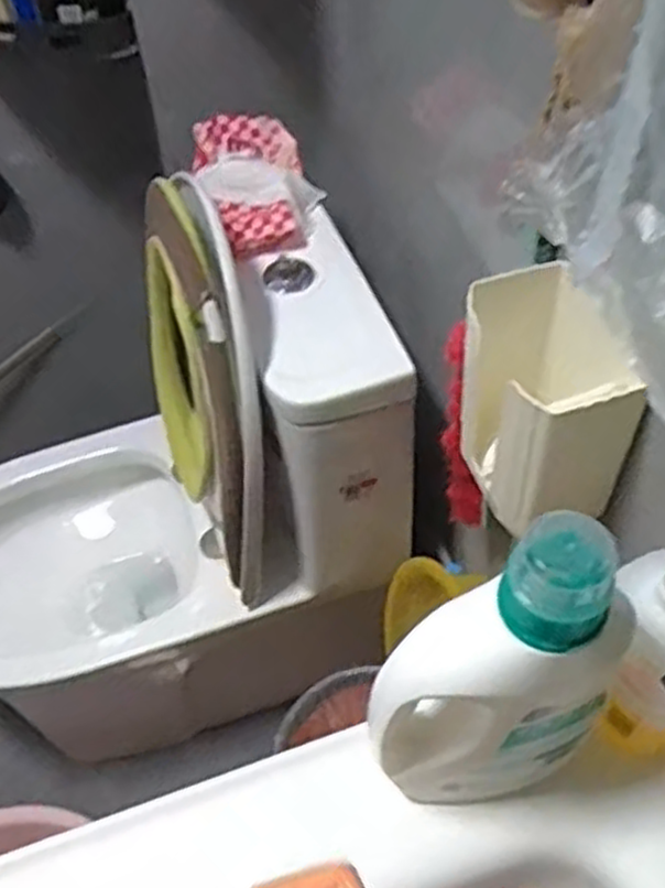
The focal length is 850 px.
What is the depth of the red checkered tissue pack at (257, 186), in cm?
98.0
